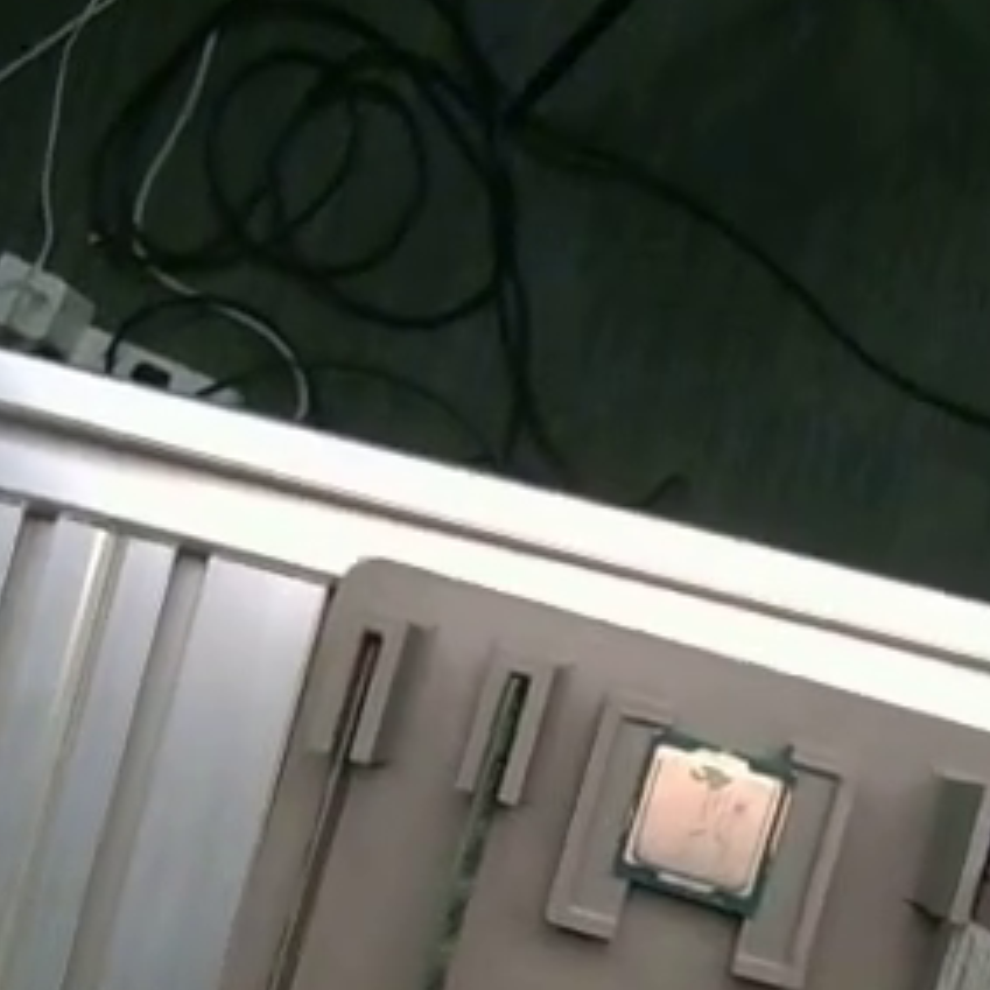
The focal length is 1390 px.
(1) the processor chip, width
Solution: 34mm
